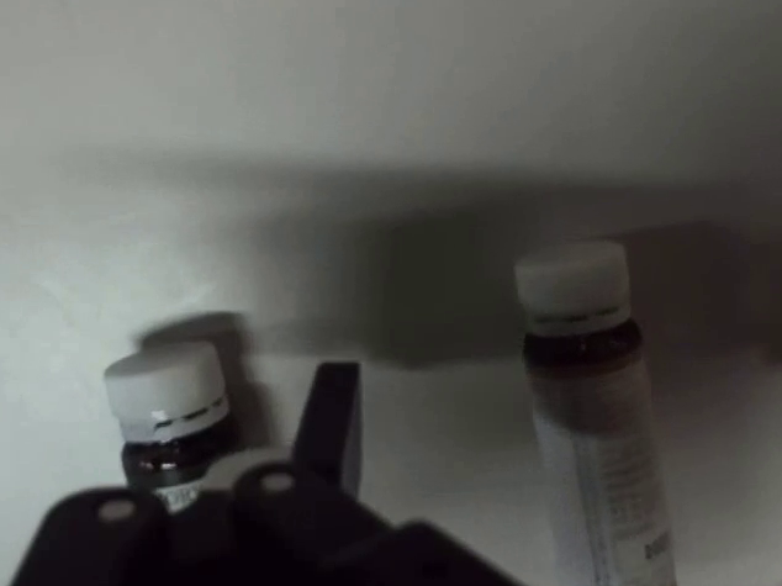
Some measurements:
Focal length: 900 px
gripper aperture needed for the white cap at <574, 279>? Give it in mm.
21 millimetres
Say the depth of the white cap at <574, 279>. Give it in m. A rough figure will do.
0.17 metres
